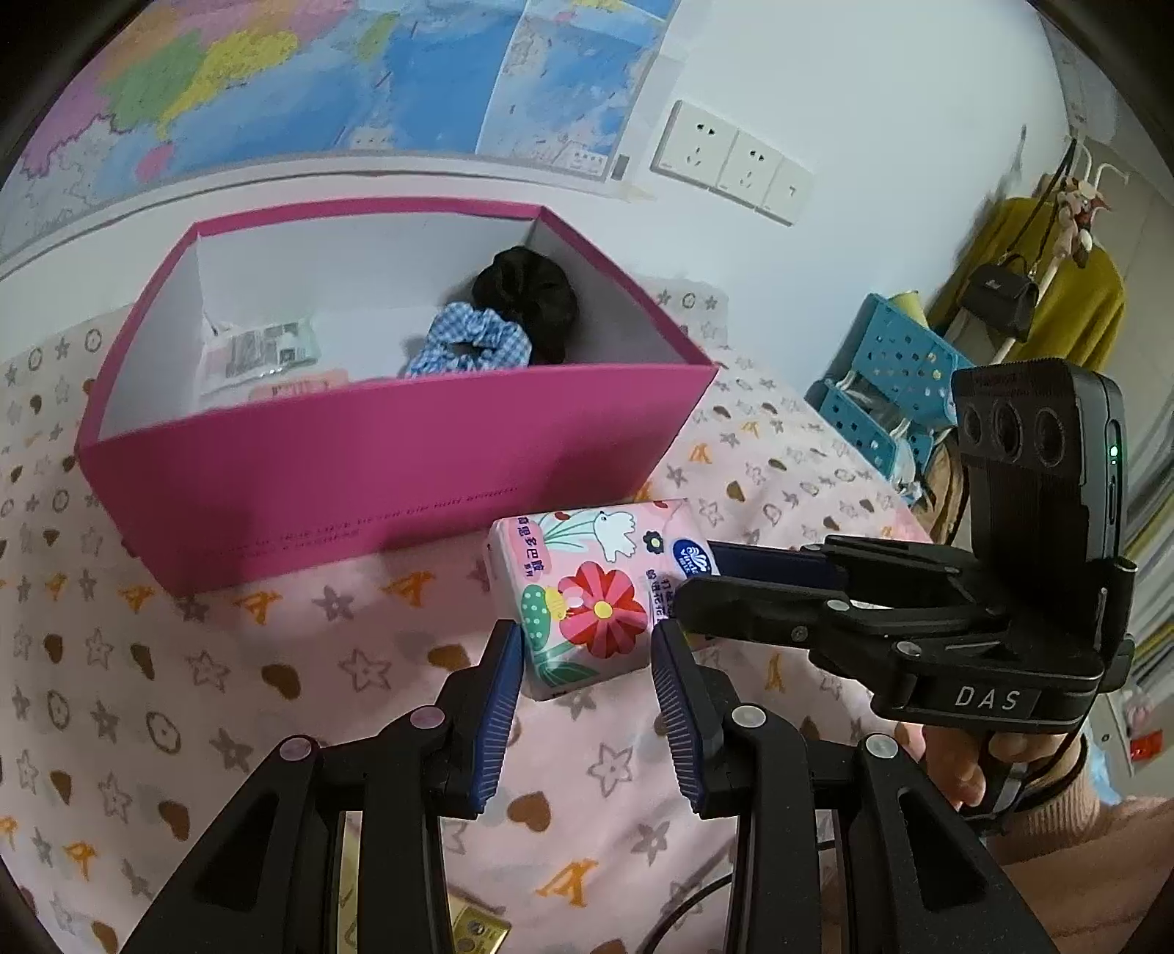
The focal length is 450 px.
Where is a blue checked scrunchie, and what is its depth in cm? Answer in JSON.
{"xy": [467, 339], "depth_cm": 28.3}
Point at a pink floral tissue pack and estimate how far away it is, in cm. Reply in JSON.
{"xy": [588, 581], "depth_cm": 12.9}
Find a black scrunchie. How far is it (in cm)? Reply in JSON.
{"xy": [523, 286], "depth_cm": 30.3}
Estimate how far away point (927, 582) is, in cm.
13.8
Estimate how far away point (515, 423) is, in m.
0.183
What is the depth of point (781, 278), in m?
0.550
